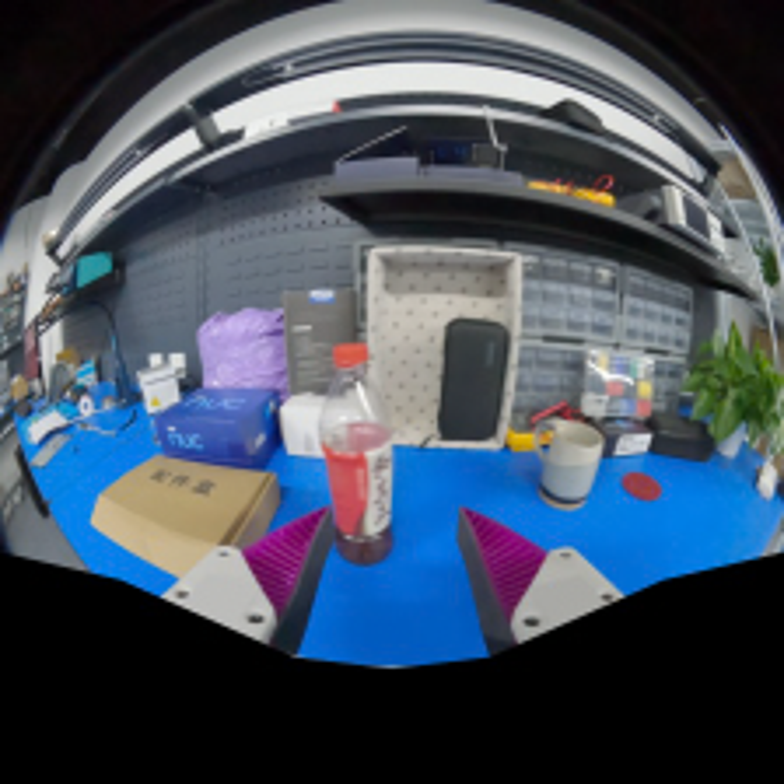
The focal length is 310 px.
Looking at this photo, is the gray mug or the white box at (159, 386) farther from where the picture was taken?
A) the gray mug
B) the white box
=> B) the white box
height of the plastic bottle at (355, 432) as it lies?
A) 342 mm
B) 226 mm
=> B) 226 mm
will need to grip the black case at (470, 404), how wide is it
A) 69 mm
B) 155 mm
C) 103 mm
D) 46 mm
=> C) 103 mm
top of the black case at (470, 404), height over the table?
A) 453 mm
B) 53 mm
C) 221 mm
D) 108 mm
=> C) 221 mm
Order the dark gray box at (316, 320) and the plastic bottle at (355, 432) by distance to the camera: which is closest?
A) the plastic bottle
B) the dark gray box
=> A) the plastic bottle
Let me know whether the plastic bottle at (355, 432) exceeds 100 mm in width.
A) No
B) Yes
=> A) No
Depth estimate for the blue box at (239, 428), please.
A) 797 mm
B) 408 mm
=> B) 408 mm
